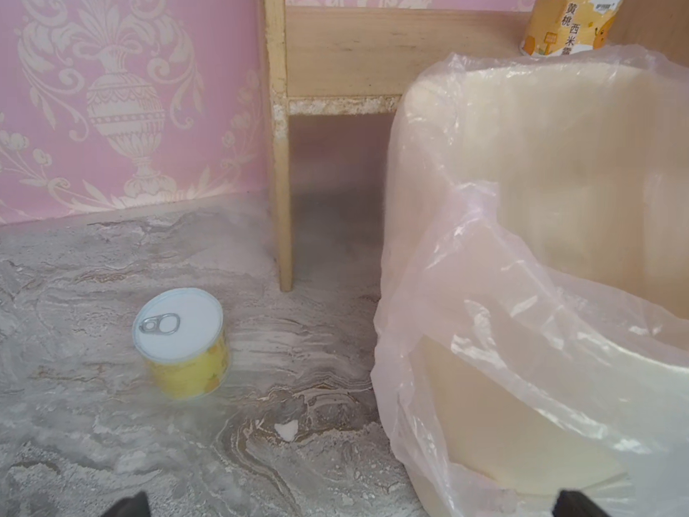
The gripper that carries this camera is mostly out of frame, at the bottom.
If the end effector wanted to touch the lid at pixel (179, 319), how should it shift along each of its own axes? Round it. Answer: left by 15 centimeters, then down by 11 centimeters, then forward by 25 centimeters
